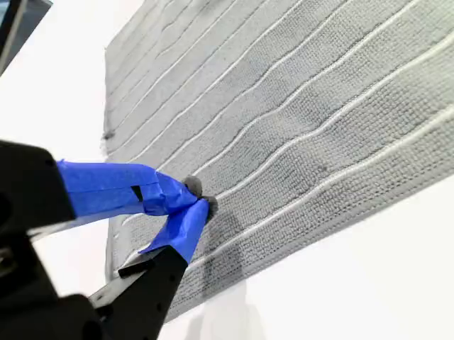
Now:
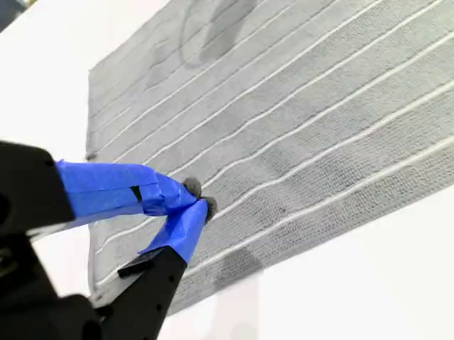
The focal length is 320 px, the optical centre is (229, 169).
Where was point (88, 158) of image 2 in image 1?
[106, 137]
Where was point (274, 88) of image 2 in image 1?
[303, 18]
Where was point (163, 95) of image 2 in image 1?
[176, 57]
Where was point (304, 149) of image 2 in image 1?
[346, 86]
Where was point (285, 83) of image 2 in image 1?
[316, 9]
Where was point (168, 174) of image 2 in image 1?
[183, 143]
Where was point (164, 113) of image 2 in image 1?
[178, 76]
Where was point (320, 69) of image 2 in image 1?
out of view
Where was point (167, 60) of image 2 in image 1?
[180, 18]
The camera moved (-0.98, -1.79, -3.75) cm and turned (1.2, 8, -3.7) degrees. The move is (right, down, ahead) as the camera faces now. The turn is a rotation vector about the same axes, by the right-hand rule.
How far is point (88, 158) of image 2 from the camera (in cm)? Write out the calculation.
Match in image 1: (106, 137)
Lens distortion: small
Without the rotation = (106, 137) rotated by (-1.2, -8, 3.7) degrees = (54, 132)
Disparity in x = 54 - 88 = -34 px
Pixels from centre = 54 - 229 = -175 px
Depth = (focal length × move right - pixels from centre × move ahead) / disparity = (320 × (-0.98) - (-175) × (-3.75)) / (-34) = (-313.6 - 656.25) / (-34) = -969.85 / (-34) = 28.5 cm
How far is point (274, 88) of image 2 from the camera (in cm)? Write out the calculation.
Match in image 1: (303, 18)
Lens distortion: small
Without the rotation = (303, 18) rotated by (-1.2, -8, 3.7) degrees = (266, 33)
Disparity in y = 33 - 88 = -55 px
Pixels from centre = 33 - 169 = -136 px
Depth = (focal length × move down - pixels from centre × move ahead) / disparity = (320 × (-1.79) - (-136) × (-3.75)) / (-55) = (-572.8 - 510) / (-55) = -1082.8 / (-55) = 19.7 cm
